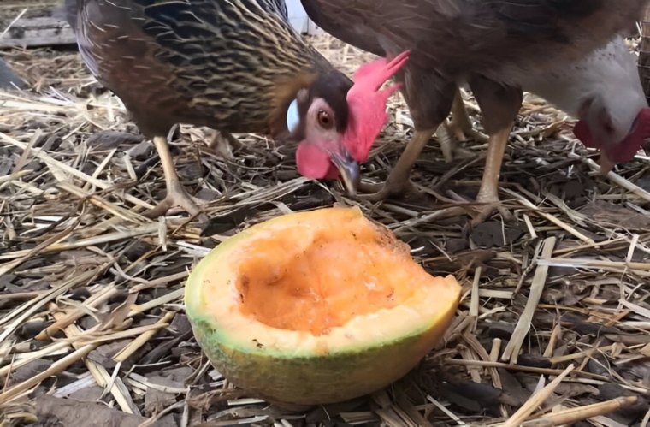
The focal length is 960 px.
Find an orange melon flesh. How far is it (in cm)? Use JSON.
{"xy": [316, 308], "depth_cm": 52.3}
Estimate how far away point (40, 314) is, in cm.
57.2
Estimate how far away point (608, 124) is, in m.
0.712
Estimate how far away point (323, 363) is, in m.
0.455
